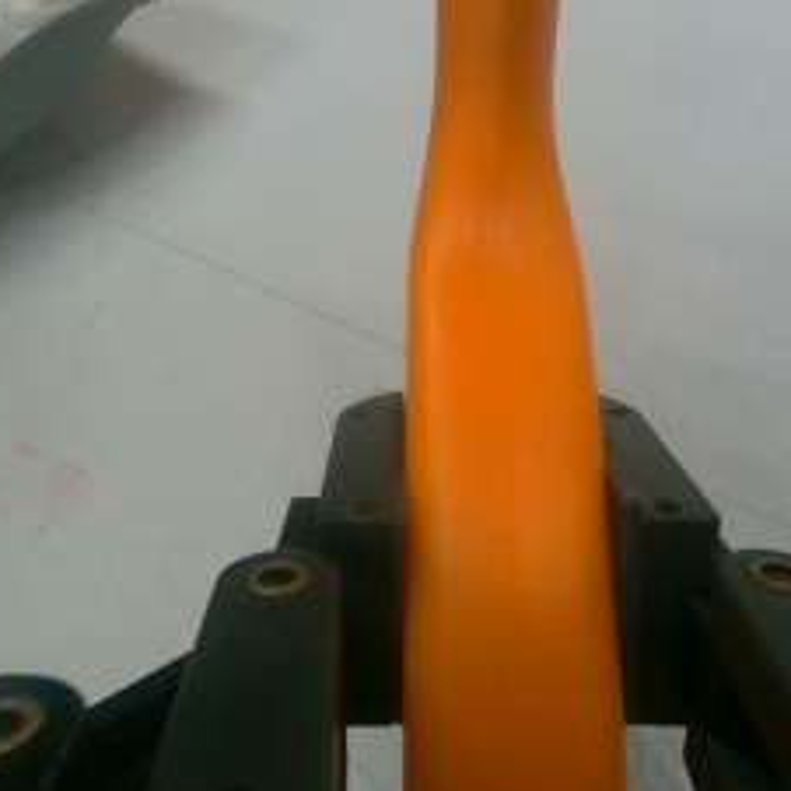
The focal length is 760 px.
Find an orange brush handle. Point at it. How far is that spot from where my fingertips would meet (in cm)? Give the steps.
Where the fingertips would meet: at (474, 470), depth: about 11.2 cm
Orange brush handle: at (512, 708), depth: about 7.5 cm
Forward = object depth - fingertip depth = 7.5 - 11.2 = -3.7 cm
Right of the fingertips: about 0.1 cm
Down from the fingertips: about 2.1 cm
Distance = sqrt(forward^2 + right^2 + down^2) = sqrt((-3.7)^2 + 0.1^2 + 2.1^2) = 4.3 cm
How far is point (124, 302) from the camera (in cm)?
28.8
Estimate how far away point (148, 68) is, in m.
0.39
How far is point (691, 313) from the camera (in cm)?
18.9
